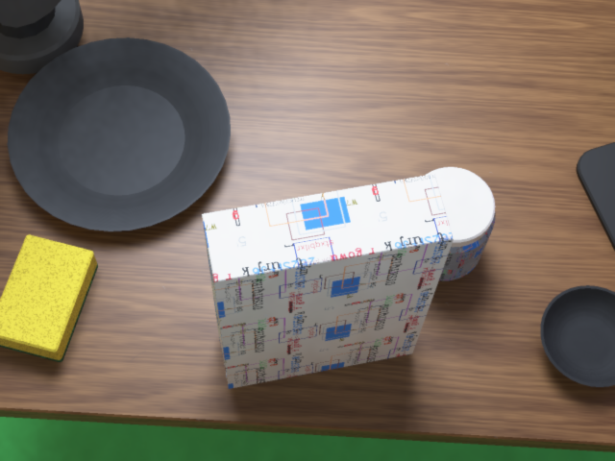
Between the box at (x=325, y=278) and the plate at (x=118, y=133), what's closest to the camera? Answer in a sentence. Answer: When the box at (x=325, y=278) and the plate at (x=118, y=133) are compared by distance to the camera, the closer is the box.
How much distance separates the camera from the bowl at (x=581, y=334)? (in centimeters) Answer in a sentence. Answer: The image puts the bowl at (x=581, y=334) at a depth of 112.5 cm.
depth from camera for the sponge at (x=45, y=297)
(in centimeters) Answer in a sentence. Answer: The camera sees the sponge at (x=45, y=297) at a depth of 109.3 cm.
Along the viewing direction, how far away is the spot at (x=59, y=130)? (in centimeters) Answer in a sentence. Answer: The camera is separated from the spot at (x=59, y=130) by 120.7 cm.
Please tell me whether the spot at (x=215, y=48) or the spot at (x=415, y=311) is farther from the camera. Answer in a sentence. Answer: Of the two, the spot at (x=215, y=48) and the spot at (x=415, y=311), the farther is the spot at (x=215, y=48).
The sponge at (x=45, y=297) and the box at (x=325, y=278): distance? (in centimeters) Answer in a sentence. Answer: The distance from the sponge at (x=45, y=297) to the box at (x=325, y=278) is 34.9 cm.
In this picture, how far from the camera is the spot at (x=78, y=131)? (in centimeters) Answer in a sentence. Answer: Seen from the camera, the spot at (x=78, y=131) lies at a depth of 120.7 cm.
